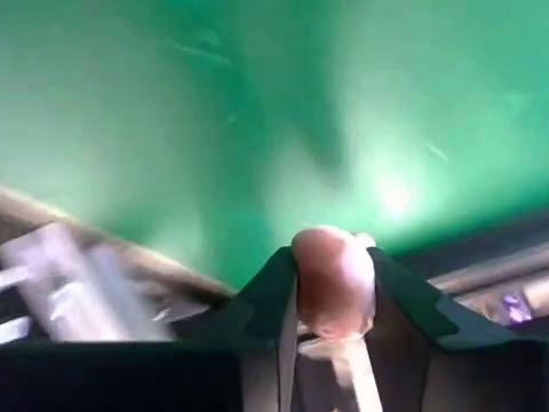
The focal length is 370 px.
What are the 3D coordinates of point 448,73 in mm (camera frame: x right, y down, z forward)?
(39, -30, 81)

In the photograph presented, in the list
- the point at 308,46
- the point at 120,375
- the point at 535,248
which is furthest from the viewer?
the point at 535,248

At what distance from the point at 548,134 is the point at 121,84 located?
0.116m

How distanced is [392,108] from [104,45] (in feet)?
0.205

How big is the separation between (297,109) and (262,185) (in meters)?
0.030

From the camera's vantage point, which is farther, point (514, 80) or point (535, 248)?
point (535, 248)

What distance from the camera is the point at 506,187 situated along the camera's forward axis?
0.424 ft

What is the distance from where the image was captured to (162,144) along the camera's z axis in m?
0.090

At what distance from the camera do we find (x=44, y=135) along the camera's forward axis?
0.273 feet

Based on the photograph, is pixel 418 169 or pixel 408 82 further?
pixel 418 169

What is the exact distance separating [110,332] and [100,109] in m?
0.082

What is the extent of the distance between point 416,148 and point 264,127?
4.5 centimetres

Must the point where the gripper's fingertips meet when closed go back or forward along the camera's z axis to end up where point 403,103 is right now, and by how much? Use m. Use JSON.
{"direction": "back", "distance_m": 0.021}

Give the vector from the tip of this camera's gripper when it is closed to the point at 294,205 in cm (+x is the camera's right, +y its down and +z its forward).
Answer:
(-1.2, -1.8, 1.3)

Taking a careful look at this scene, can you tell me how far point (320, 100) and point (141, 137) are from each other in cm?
4.2

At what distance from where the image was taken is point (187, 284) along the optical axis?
0.532 ft

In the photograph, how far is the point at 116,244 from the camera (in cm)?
12.9

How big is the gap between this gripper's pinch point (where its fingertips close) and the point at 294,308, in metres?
0.030

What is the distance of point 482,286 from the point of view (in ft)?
0.582

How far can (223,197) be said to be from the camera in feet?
0.369

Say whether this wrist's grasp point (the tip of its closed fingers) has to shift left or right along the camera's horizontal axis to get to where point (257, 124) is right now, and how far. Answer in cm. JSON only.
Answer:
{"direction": "left", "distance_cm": 2.2}

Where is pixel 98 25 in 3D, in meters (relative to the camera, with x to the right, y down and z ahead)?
(-0.029, -0.030, 0.064)

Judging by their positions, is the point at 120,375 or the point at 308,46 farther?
the point at 308,46

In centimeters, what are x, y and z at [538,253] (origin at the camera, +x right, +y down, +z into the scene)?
(11.7, 2.1, 15.6)

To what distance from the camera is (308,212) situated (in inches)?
4.96

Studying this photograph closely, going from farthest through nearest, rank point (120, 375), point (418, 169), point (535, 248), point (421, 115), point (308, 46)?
1. point (535, 248)
2. point (418, 169)
3. point (421, 115)
4. point (308, 46)
5. point (120, 375)

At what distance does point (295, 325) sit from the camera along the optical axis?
86 millimetres
